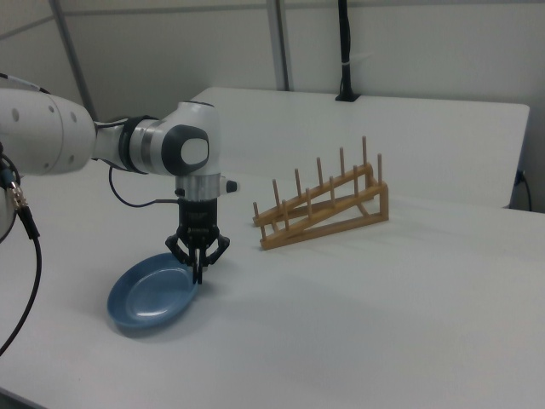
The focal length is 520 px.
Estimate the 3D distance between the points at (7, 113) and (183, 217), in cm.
43.3
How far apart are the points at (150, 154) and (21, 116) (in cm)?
27.4
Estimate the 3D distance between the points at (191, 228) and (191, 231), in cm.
0.5
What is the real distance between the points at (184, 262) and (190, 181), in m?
0.174
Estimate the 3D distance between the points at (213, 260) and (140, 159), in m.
0.259
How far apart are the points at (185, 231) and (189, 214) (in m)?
0.049
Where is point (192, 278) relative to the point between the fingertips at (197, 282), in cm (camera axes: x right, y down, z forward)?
-0.9, -1.0, -1.0
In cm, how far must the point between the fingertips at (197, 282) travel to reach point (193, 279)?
1.8
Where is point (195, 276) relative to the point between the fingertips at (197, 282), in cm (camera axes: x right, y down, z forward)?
-0.3, -1.4, -1.5
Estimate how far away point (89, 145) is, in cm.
70.3
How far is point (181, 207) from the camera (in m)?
0.989
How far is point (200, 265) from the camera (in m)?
1.031
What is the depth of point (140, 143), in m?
0.880
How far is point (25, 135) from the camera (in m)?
0.618
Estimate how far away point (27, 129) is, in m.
0.619
